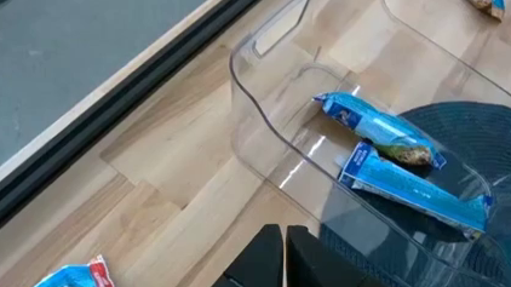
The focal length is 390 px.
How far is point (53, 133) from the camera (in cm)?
32.4
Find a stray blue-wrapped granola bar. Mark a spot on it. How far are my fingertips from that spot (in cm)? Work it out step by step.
Where the fingertips would meet: pixel (284, 242), depth ≈ 11.0 cm
Stray blue-wrapped granola bar: pixel (402, 143), depth ≈ 34.9 cm
Ahead = object depth - fingertip depth = 34.9 - 11.0 = 23.9 cm
Right of the fingertips ≈ 12.8 cm
Down from the fingertips ≈ -4.6 cm
Straight-line distance = √(ahead² + right² + down²) = √(23.9² + 12.8² + (-4.6)²) = 27.5 cm
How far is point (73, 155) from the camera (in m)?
0.326
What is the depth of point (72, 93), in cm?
129.7
